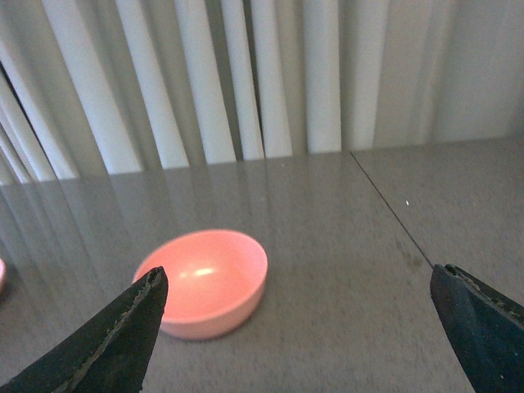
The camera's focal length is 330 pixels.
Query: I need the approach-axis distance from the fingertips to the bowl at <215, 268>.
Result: 225 mm
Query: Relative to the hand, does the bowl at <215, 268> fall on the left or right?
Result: left
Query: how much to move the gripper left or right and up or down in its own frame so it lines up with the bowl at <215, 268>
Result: left by 65 mm / down by 199 mm
